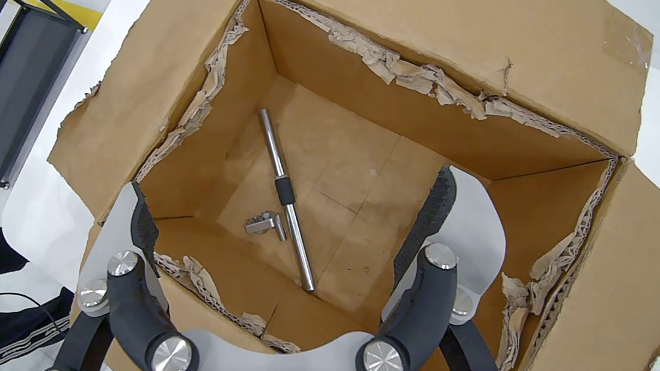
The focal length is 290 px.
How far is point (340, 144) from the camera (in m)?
0.366
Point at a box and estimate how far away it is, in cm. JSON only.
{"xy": [398, 47], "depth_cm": 21.4}
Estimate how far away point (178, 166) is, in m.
0.276
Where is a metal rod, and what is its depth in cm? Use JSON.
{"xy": [307, 278], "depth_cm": 33.6}
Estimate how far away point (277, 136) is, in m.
0.375
